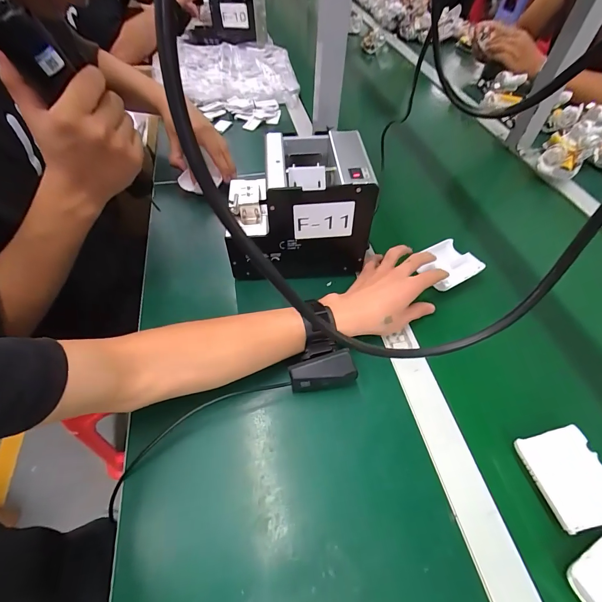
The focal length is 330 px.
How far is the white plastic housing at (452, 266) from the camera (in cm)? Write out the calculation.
Endpoints: (434, 287), (481, 261)
Real size ≈ 7.7 cm
Size in pixels = √((481 - 434)² + (287 - 261)²) = 54 px
Depth = focal length · real size / size in pixels = 330 · 7.7 / 54 = 47.1 cm
